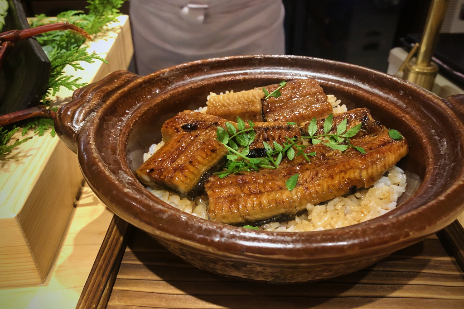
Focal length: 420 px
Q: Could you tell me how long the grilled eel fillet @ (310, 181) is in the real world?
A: Measured end to end, the grilled eel fillet @ (310, 181) is approximately 5.7 inches.
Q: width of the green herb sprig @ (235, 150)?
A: For the green herb sprig @ (235, 150), the width is 1.5 inches.
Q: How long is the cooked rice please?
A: In real life, the cooked rice is about 7.0 inches long.
